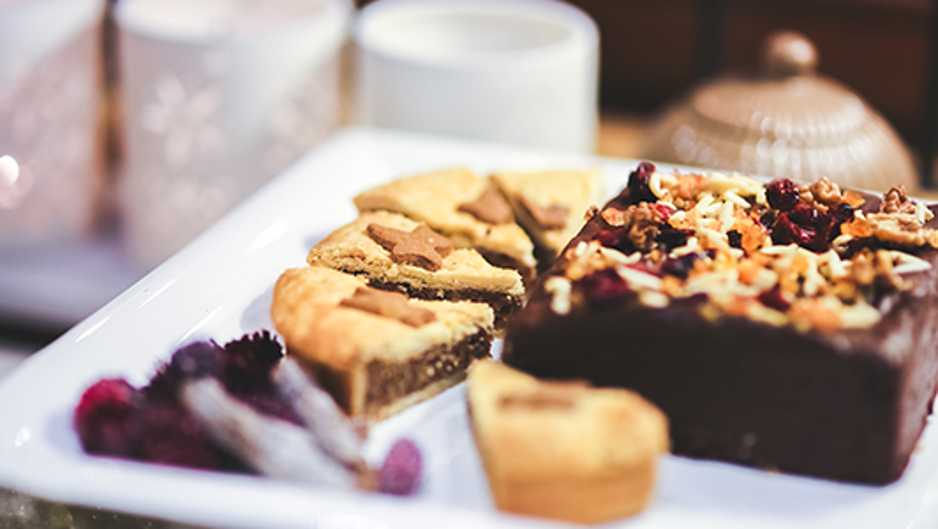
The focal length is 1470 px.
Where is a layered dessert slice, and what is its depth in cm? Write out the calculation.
Pixel: (376, 339)
Edge pixels: (270, 312), (485, 357)
Size in pixels = √((485 − 270)² + (357 − 312)²) = 220 px
Real size ≈ 6.9 cm
Depth = focal length × real size / size in pixels = 1470 × 6.9 / 220 = 46.1 cm
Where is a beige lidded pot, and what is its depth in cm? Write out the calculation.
Pixel: (783, 124)
Edge pixels: (663, 113), (903, 145)
Size in pixels = √((903 − 663)² + (145 − 113)²) = 242 px
Real size ≈ 10.6 cm
Depth = focal length × real size / size in pixels = 1470 × 10.6 / 242 = 64.4 cm
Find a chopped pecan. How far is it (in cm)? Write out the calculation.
Pixel: (900, 230)
Edge pixels: (868, 219), (931, 237)
Size in pixels = √((931 − 868)² + (237 − 219)²) = 66 px
Real size ≈ 2.1 cm
Depth = focal length × real size / size in pixels = 1470 × 2.1 / 66 = 46.8 cm
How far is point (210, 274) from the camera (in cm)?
49.6
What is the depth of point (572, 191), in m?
0.557
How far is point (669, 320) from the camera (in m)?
0.426
